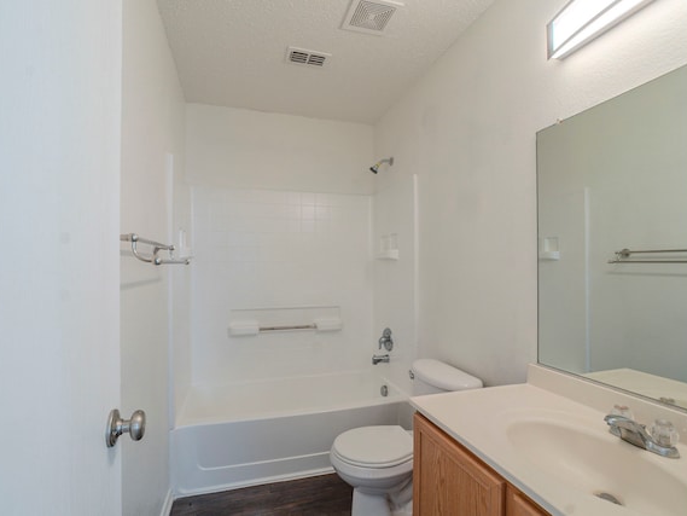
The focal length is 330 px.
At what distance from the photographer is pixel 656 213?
921mm

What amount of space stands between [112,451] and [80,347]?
0.28 metres

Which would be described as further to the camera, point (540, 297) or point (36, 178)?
point (540, 297)

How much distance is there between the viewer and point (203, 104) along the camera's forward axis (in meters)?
2.56

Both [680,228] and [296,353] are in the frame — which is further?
[296,353]

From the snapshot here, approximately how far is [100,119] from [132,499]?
1347mm

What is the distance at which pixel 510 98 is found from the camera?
1402 millimetres

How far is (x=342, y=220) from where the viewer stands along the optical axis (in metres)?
2.97

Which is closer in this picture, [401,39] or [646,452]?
[646,452]

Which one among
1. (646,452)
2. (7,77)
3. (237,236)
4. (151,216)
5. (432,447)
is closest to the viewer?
(7,77)

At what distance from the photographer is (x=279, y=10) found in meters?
1.57

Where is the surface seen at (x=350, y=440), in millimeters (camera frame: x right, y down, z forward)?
(40, 950, 1714)

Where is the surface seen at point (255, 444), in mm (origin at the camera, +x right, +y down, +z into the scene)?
(-540, 1145, 2040)

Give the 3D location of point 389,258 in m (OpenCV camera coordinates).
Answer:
(0.36, 0.00, 2.57)

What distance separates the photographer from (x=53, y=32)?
0.44m

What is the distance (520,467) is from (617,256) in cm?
72

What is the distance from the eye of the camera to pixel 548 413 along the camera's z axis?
1.03 metres

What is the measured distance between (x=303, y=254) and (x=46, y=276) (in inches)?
96.7

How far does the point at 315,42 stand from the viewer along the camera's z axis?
1.80m

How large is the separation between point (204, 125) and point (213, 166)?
0.31m

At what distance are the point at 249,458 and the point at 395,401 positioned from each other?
99 cm

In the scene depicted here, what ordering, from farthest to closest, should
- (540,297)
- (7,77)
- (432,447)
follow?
(540,297), (432,447), (7,77)

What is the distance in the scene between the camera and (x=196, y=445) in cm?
198
